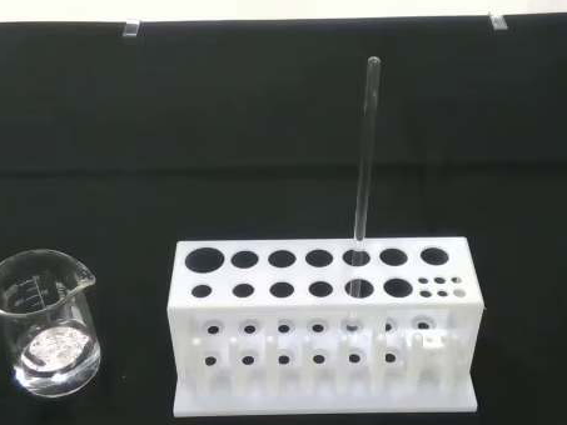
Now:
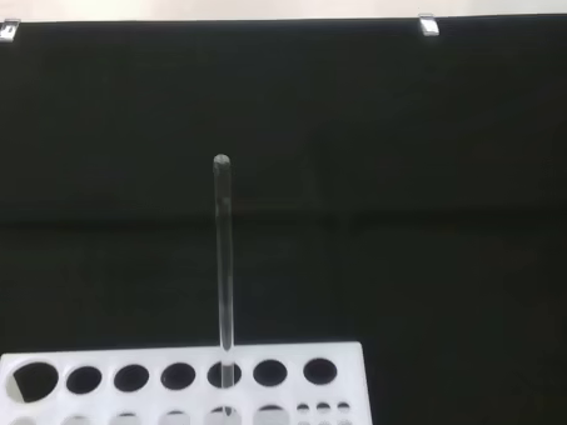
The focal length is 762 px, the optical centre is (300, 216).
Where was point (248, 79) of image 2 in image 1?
[341, 63]
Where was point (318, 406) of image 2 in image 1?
[435, 280]
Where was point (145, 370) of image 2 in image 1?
[292, 254]
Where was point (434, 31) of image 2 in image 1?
[504, 26]
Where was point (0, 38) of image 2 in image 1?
[126, 32]
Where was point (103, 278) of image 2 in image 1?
[233, 211]
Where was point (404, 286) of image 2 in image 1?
[491, 220]
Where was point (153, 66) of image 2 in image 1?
[258, 54]
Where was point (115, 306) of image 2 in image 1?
[246, 231]
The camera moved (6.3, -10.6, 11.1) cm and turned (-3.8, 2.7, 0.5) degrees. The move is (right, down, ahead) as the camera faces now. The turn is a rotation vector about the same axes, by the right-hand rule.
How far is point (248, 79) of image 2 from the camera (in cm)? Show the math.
Match in image 1: (341, 63)
Lens distortion: small
With the camera's turn undone = (341, 63) rotated by (3.8, -2.7, -0.5) degrees = (304, 10)
Shift in y = 10 - 79 = -69 px
Pixels from centre = 10 - 216 = -206 px
Depth = (focal length × move down - pixels from centre × move ahead) / shift = (762 × (-10.6) - (-206) × 11.1) / (-69) = (-8077.2 - (-2286.6)) / (-69) = -5790.6 / (-69) = 83.9 cm
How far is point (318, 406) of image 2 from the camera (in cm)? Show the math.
Match in image 1: (435, 280)
Lens distortion: small
With the camera's turn undone = (435, 280) rotated by (3.8, -2.7, -0.5) degrees = (398, 228)
Shift in y = 228 - 406 = -178 px
Pixels from centre = 228 - 216 = 12 px
Depth = (focal length × move down - pixels from centre × move ahead) / shift = (762 × (-10.6) - 12 × 11.1) / (-178) = (-8077.2 - 133.2) / (-178) = -8210.4 / (-178) = 46.1 cm
